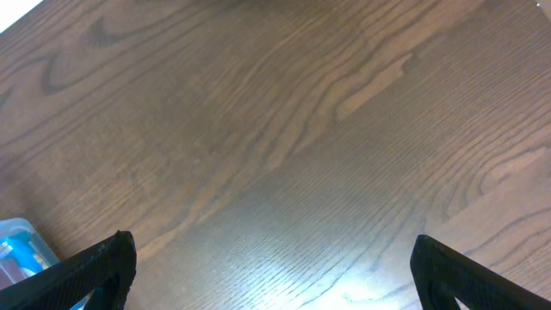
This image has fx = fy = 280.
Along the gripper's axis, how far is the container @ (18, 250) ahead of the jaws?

About 18.3 cm.

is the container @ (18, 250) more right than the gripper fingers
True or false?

False.

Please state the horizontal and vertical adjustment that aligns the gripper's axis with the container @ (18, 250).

31.0 cm left, 17.5 cm down.

